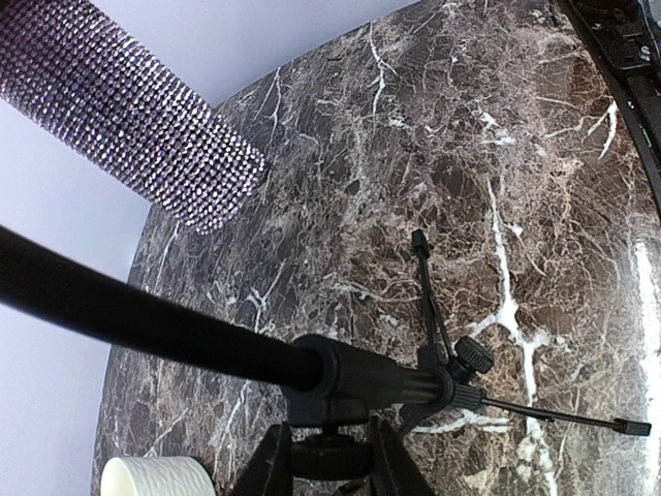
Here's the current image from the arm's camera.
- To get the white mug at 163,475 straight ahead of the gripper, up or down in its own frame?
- Down
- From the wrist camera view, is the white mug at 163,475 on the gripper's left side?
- Yes
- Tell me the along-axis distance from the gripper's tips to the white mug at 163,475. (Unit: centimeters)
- 8.2 cm
